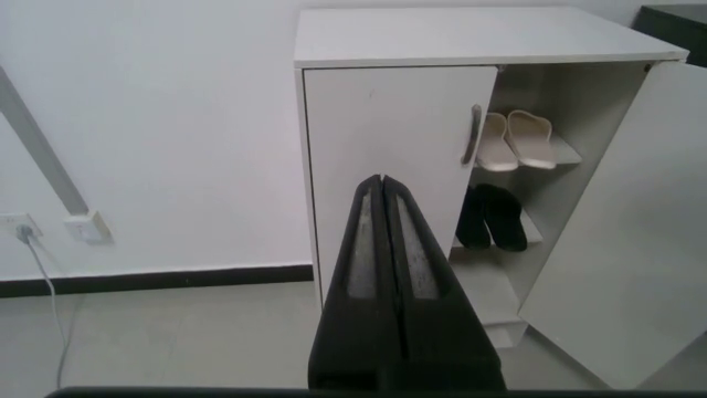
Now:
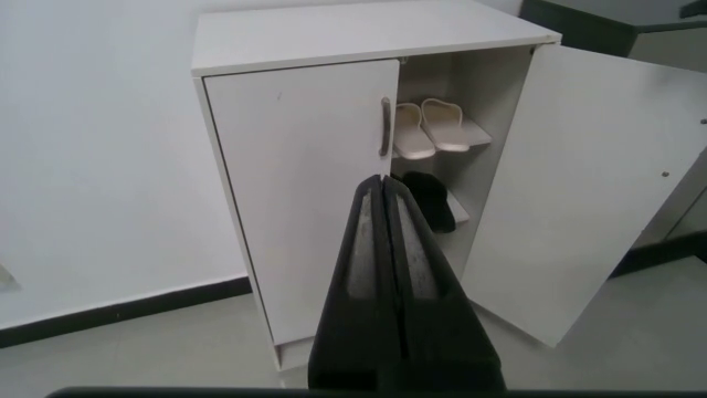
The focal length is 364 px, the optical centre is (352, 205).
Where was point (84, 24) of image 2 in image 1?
[199, 13]
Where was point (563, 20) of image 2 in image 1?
[690, 35]
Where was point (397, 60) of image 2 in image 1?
[495, 67]
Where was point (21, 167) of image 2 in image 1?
[129, 137]
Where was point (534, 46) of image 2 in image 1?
[651, 63]
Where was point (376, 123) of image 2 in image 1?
[463, 130]
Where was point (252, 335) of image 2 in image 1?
[303, 322]
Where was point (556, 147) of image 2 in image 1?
[660, 176]
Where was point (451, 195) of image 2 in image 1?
[525, 213]
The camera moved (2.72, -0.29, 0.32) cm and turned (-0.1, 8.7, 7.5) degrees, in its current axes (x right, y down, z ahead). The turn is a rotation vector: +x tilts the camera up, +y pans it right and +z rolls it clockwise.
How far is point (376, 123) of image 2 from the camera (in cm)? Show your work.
In image 1: (463, 130)
Lens distortion: small
With the camera's turn undone = (463, 130) rotated by (0.1, -8.7, -7.5) degrees = (395, 122)
Disparity in x = 395 - 376 = 19 px
Pixels from centre = 395 - 352 = 43 px
Depth = (focal length × move right - pixels from centre × move ahead) / disparity = (364 × 2.72 - 43 × 0.32) / 19 = (990.08 - 13.76) / 19 = 976.32 / 19 = 51.4 cm
